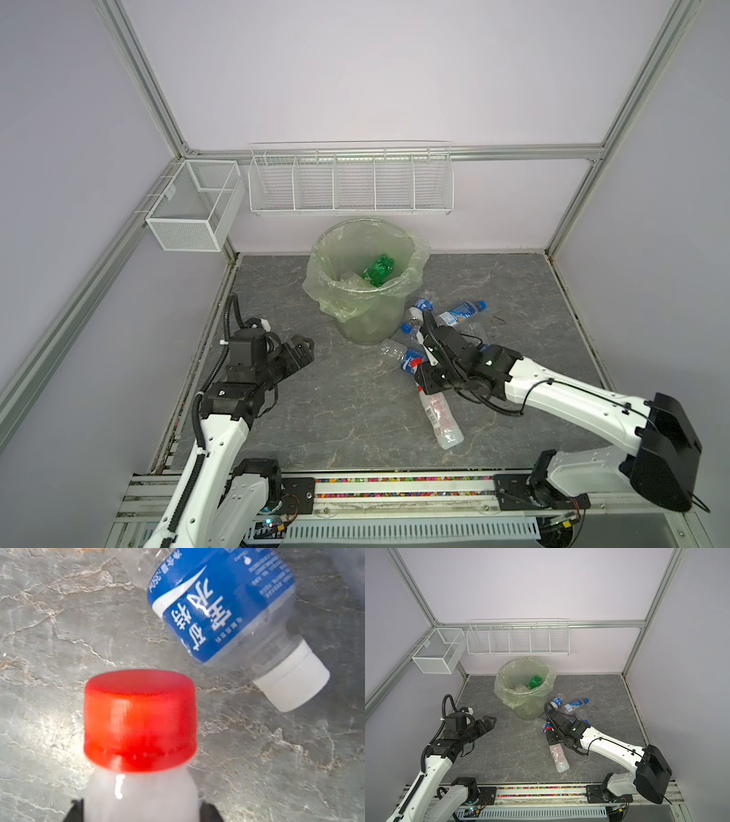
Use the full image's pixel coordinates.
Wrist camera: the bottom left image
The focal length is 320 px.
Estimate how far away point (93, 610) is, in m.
0.224
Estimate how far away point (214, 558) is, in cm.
14.2
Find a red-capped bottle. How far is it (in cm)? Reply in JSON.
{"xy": [140, 725], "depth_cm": 7.3}
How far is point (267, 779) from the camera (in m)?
0.193
